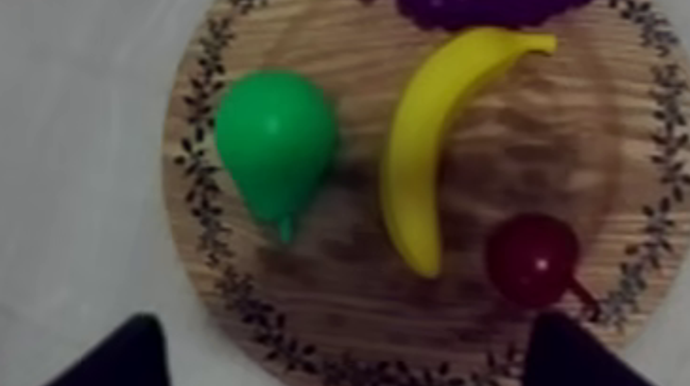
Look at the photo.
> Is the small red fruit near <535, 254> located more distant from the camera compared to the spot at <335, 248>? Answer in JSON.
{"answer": false}
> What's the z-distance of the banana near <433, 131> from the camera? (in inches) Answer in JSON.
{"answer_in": 14.5}
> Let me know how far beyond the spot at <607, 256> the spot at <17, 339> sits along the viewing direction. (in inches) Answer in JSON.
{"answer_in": 2.4}
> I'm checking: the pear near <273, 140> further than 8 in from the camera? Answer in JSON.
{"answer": true}
